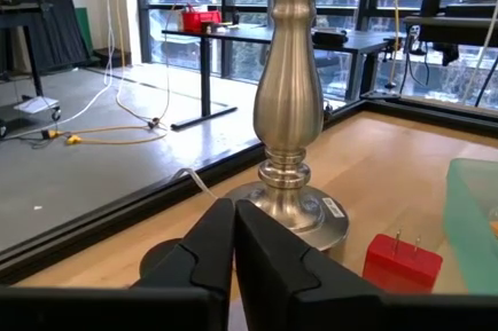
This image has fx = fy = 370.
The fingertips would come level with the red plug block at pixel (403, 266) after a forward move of 12.2 centimeters.
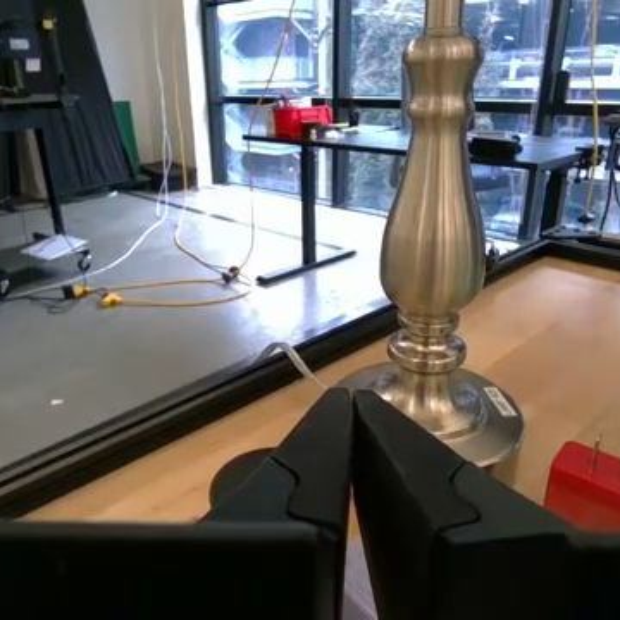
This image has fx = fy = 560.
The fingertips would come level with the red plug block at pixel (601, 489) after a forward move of 12.3 centimeters.
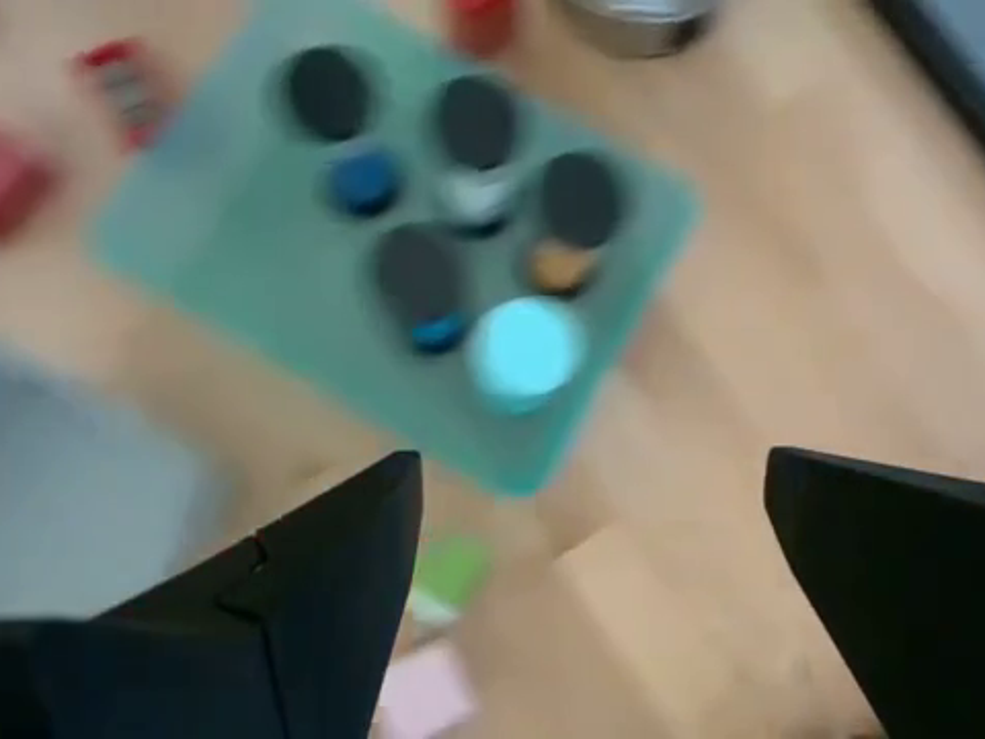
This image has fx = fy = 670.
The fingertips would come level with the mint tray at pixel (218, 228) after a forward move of 29.5 centimeters.
